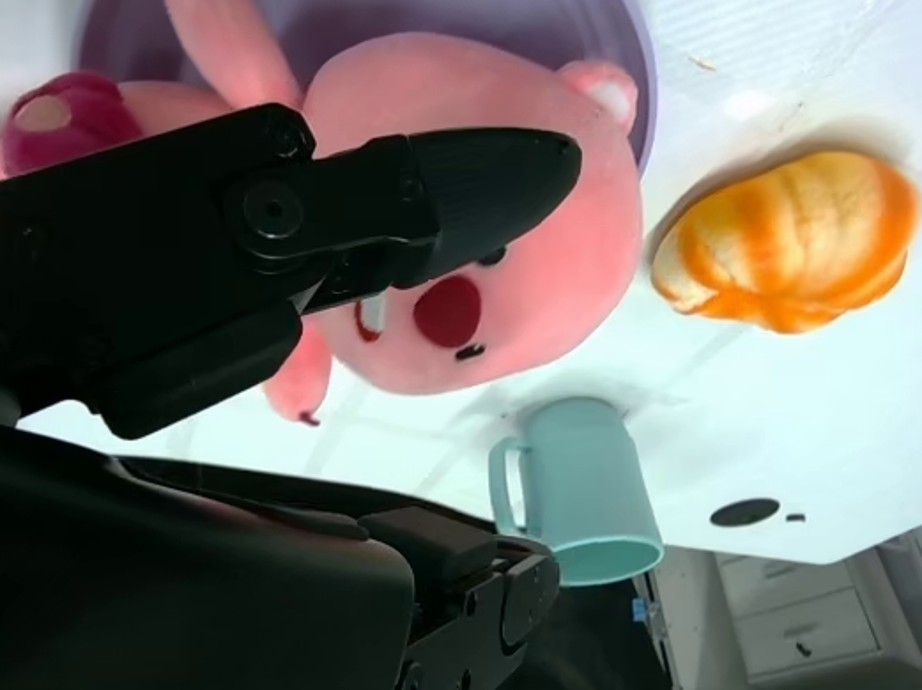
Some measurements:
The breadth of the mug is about 9.0 cm.
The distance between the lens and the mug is 39.6 cm.
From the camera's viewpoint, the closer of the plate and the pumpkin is the plate.
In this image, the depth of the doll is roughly 19.6 cm.
